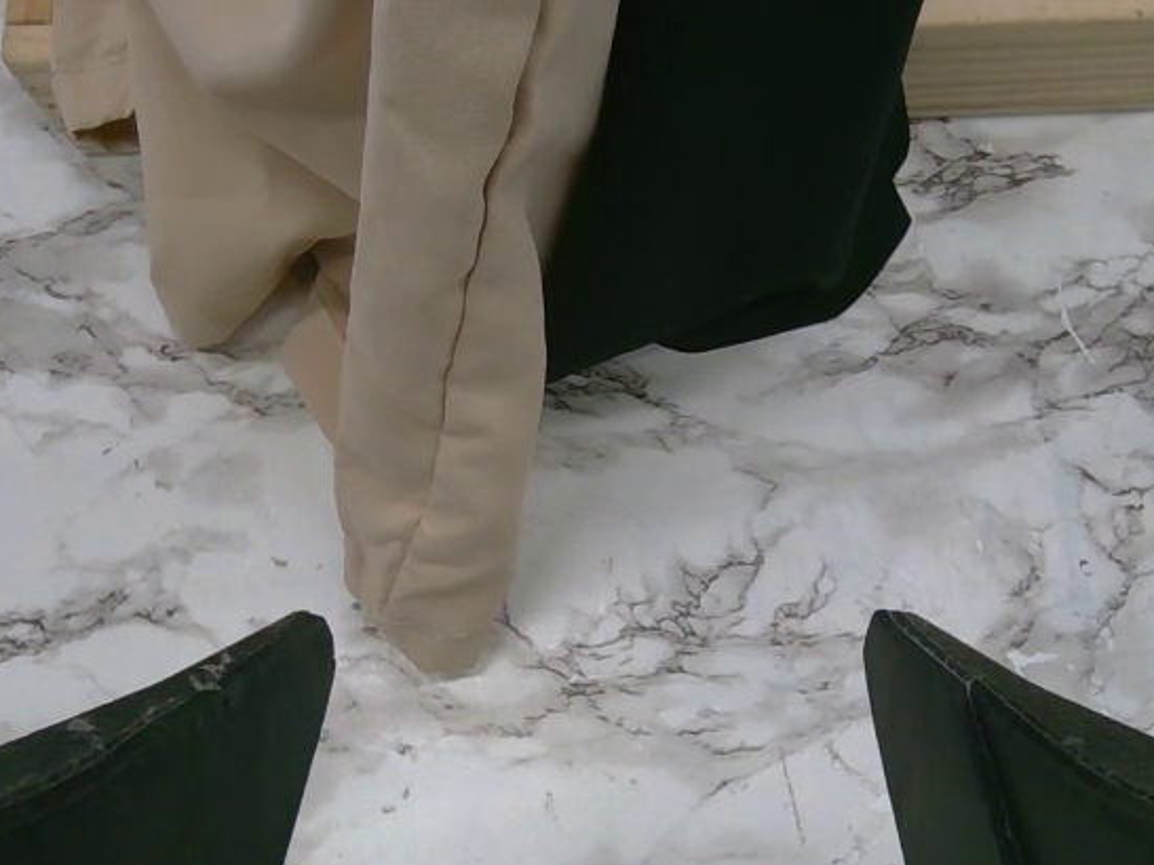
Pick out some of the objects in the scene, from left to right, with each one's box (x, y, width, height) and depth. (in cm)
1. beige cloth: [55, 0, 561, 671]; 15.5 cm
2. black cloth: [544, 0, 378, 380]; 23.6 cm

